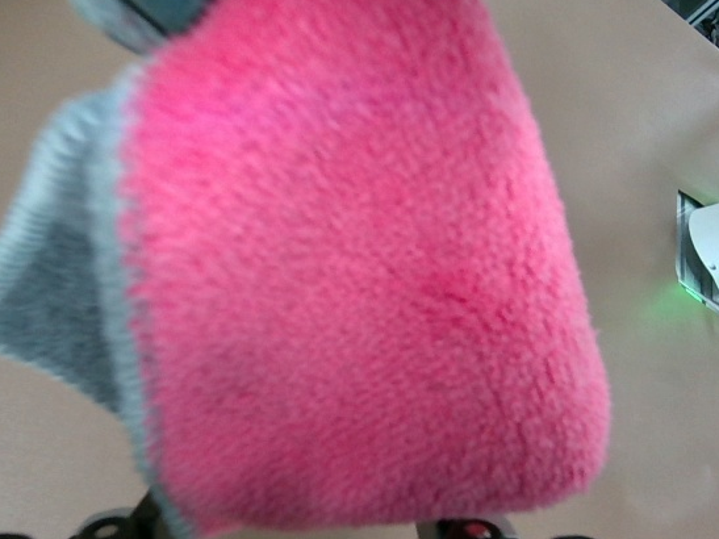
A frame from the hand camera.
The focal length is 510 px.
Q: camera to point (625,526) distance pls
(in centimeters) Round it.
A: 47 centimetres
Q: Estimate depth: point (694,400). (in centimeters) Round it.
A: 59 centimetres
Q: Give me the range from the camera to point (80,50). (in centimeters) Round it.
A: 43 centimetres
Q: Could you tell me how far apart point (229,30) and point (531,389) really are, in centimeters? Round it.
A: 7 centimetres
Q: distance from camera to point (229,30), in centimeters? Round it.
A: 7 centimetres
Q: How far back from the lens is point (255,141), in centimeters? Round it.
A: 8 centimetres
